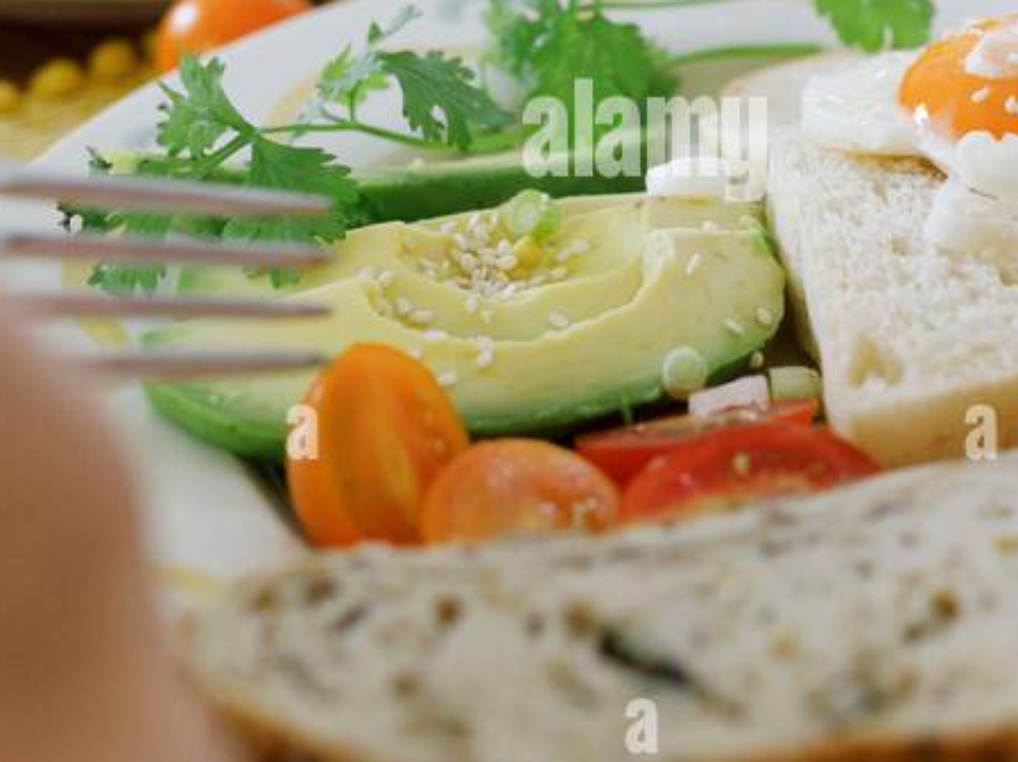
Between pixel (x=792, y=600) and the cilantro sprig at (x=489, y=84), the one that lies farther from the camera is the cilantro sprig at (x=489, y=84).
Seen from the camera, the avocado slice at (x=510, y=310) lies at a depth of 53.1 cm.
The camera's distance to pixel (x=677, y=699) comes out to 42.8 cm.
The direct distance between pixel (x=589, y=622) and the avocado slice at (x=510, y=310) works out to 9.7 cm.
